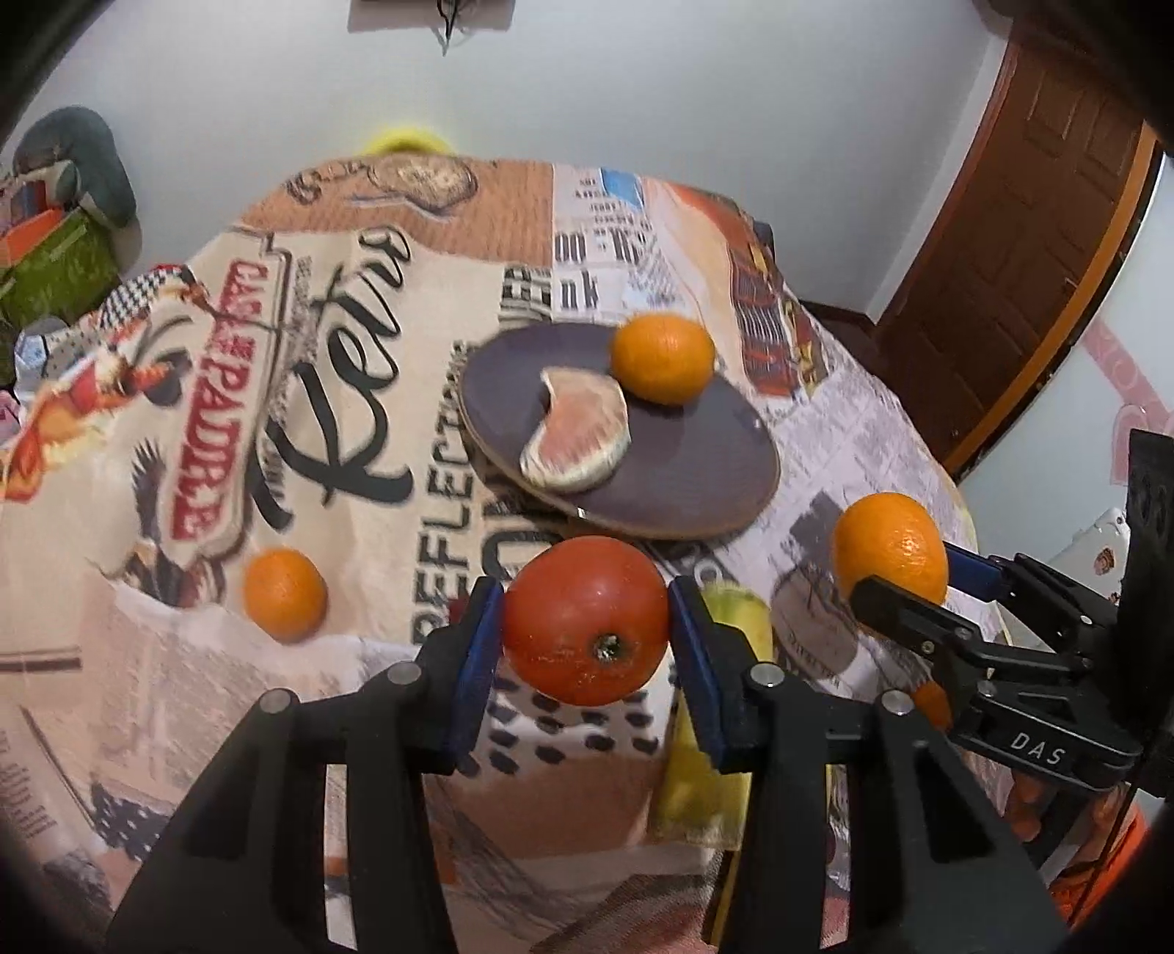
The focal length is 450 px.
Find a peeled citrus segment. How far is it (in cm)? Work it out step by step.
Pixel: (579, 441)
Endpoints: (540, 424), (627, 446)
Size in the image = sqrt((627 - 540)**2 + (446 - 424)**2) = 90 px
Real size ~ 4.4 cm
Distance from the camera = focal length * real size / size in the image = 450 * 4.4 / 90 = 22.0 cm
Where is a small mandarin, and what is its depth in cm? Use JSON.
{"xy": [285, 593], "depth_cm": 14.2}
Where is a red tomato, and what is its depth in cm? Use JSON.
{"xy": [588, 613], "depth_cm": 10.5}
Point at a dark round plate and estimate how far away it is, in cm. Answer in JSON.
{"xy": [683, 481], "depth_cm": 24.7}
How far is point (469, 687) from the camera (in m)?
0.076
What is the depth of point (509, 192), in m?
0.436
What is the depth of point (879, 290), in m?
1.775
